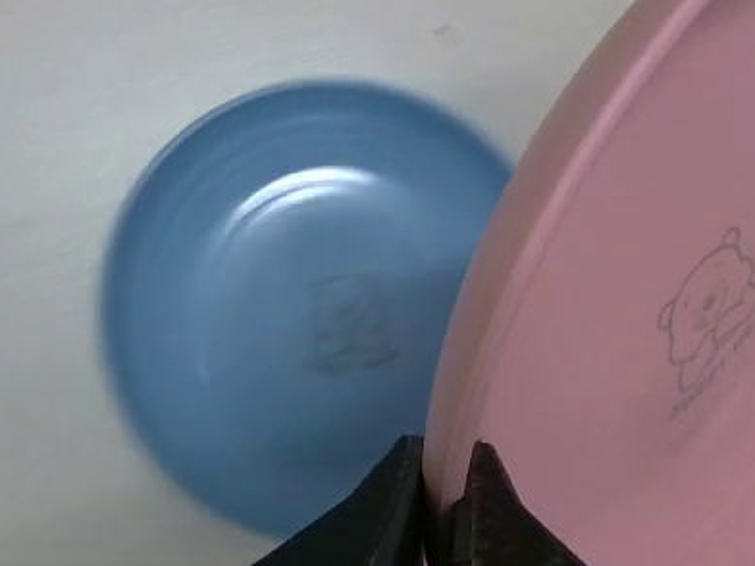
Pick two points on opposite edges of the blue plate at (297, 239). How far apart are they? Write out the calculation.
True size ≈ 19.1 cm
Edge pixels: (210, 505), (353, 83)
Size in the image = √((353 - 210)² + (505 - 83)²) = 446 px
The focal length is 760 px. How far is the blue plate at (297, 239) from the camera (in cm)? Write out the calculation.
Depth = focal length · true size / size in the image = 760 · 19.1 / 446 = 32.5 cm
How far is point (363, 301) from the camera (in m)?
0.341
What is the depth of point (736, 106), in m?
0.154
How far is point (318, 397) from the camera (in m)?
0.338
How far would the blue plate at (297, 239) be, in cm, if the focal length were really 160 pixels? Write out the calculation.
Depth = focal length · true size / size in the image = 160 · 19.1 / 446 = 6.9 cm
